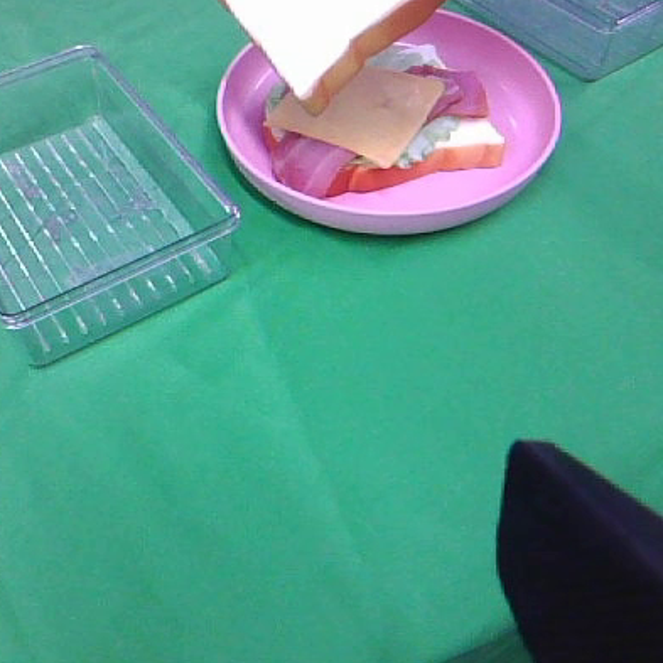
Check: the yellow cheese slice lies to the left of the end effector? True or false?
False
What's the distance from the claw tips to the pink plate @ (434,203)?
15.8 inches
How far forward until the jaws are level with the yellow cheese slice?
16.0 inches
